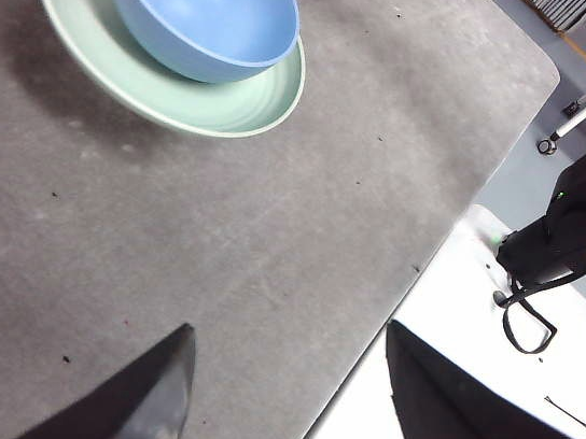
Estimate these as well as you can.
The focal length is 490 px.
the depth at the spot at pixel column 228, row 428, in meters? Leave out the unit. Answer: 0.334
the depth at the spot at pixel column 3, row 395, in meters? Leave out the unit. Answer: 0.287
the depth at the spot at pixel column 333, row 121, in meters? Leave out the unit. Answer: 0.538
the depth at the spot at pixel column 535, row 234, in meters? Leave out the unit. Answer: 0.489
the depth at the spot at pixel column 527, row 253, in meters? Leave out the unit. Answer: 0.495
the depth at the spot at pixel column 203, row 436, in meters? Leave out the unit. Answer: 0.325
